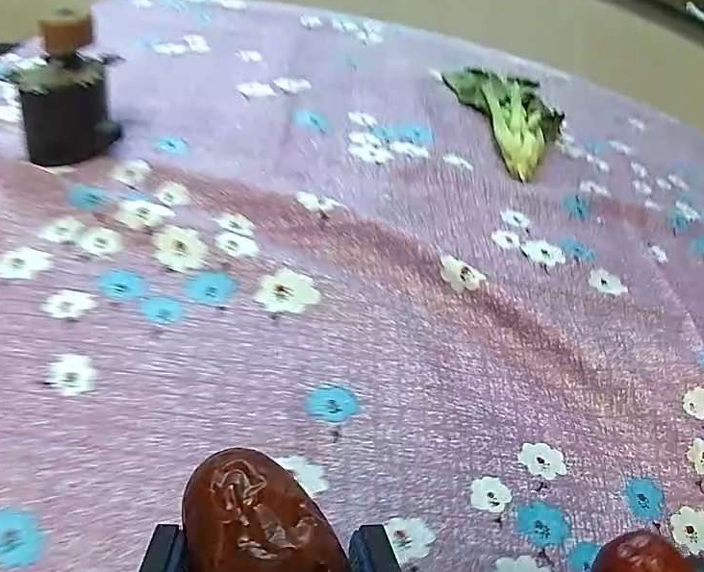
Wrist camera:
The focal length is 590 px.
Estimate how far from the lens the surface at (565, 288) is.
about 31.8 centimetres
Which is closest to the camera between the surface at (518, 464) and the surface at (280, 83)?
the surface at (518, 464)
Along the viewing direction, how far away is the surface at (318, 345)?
about 25.2 centimetres
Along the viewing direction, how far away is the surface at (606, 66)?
about 122.3 centimetres
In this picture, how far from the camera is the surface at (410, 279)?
about 29.2 centimetres
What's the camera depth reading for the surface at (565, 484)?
about 22.1 centimetres
